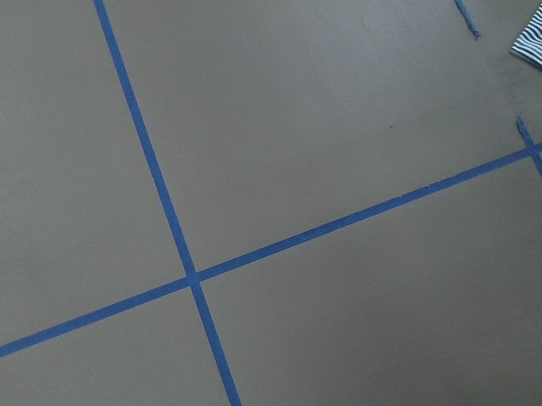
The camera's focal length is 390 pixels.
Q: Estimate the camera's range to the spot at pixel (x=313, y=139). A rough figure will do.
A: Around 0.43 m.
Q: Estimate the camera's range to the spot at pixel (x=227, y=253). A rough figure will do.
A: Around 0.41 m.
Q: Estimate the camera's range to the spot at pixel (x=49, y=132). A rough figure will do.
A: Around 0.42 m.
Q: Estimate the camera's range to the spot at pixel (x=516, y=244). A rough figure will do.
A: Around 0.43 m.
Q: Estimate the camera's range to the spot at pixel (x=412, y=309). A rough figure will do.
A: Around 0.41 m.
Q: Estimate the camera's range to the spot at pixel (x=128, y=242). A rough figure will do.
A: Around 0.40 m.
